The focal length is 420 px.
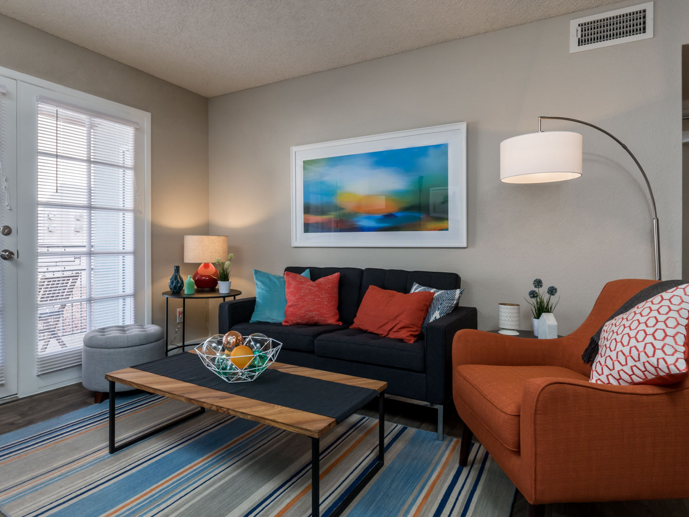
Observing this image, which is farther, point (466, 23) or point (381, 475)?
point (466, 23)

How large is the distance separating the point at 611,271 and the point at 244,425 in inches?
100.0

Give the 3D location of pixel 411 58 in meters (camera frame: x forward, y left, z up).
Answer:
(3.41, -0.55, 1.63)

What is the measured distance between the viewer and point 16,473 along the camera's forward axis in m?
1.91

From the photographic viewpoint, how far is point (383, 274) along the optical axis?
325 centimetres

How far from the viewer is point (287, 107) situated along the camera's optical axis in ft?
13.2

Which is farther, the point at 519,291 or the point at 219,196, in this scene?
the point at 219,196

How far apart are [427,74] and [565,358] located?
2354 mm

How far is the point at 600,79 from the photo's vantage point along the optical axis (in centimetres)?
281

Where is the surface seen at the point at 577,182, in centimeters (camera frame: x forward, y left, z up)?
(287, -158, 52)

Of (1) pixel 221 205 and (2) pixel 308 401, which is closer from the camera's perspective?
(2) pixel 308 401

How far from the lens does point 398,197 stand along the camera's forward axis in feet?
11.3

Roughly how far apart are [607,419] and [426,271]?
75.3 inches

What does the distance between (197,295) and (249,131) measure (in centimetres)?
178

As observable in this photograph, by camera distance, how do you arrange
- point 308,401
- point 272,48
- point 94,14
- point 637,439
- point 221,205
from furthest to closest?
1. point 221,205
2. point 272,48
3. point 94,14
4. point 308,401
5. point 637,439

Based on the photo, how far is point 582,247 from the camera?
9.38 ft

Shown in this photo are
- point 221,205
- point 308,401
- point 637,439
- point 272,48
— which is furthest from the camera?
point 221,205

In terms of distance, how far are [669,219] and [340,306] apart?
7.40ft

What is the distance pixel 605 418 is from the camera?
1.38 meters

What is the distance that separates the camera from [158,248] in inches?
154

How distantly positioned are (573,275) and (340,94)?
7.89 ft

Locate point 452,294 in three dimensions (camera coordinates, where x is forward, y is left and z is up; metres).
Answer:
(2.79, -0.72, -0.24)

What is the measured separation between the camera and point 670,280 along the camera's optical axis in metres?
1.70
